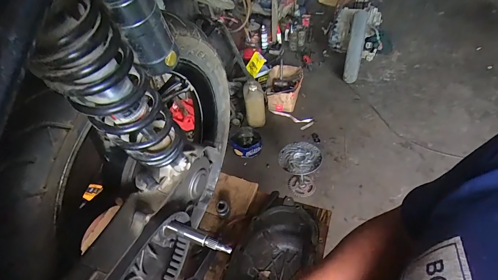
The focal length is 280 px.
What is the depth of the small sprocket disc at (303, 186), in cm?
154.8
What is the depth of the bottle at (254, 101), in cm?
182.1
